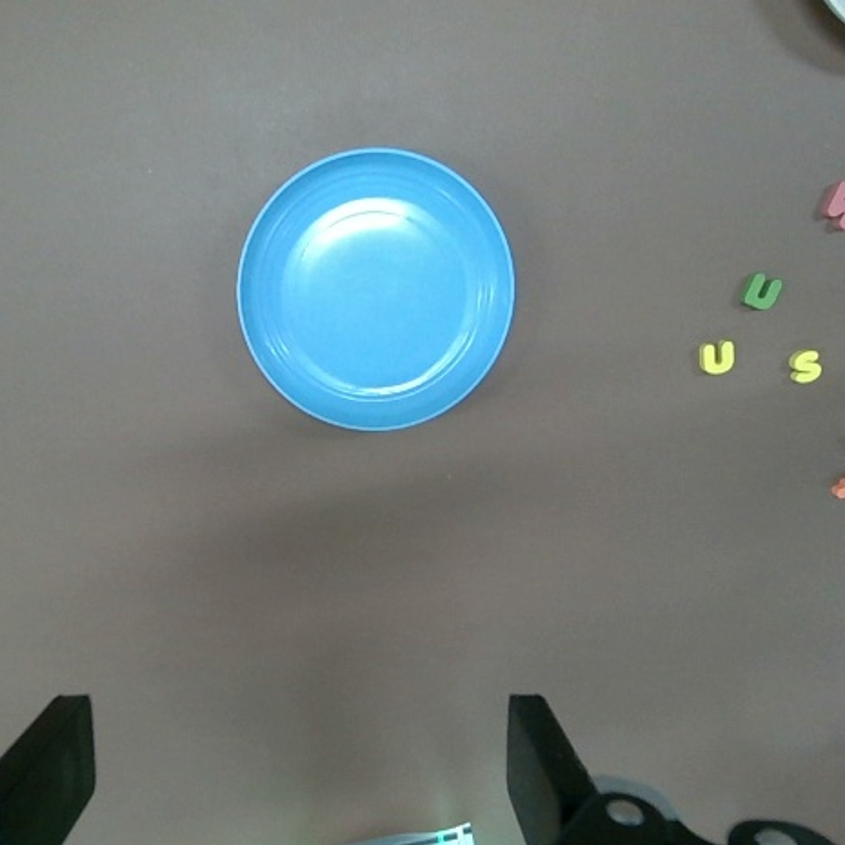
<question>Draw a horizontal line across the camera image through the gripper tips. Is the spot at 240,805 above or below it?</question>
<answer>below</answer>
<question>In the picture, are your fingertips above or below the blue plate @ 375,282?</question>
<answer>below</answer>
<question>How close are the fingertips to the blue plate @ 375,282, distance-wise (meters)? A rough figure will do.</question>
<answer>0.40</answer>
